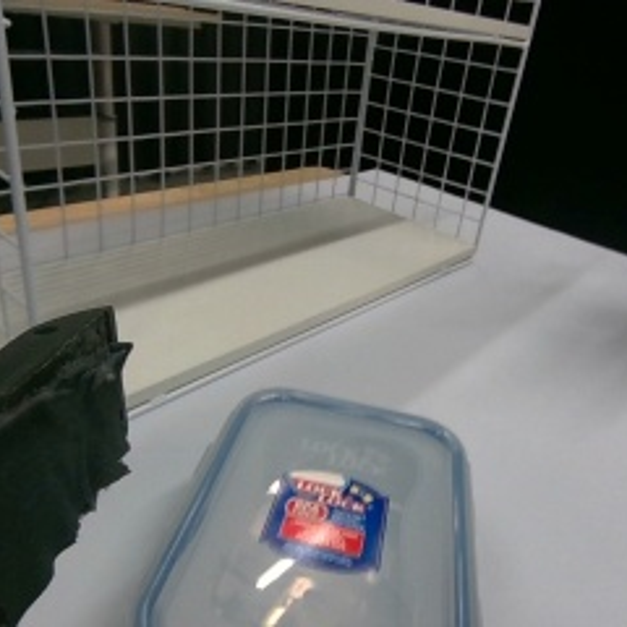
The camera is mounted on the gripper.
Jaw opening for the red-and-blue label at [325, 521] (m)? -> About 0.037 meters, judging by the image.
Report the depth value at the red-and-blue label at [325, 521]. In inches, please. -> I'd estimate 7.1 inches.
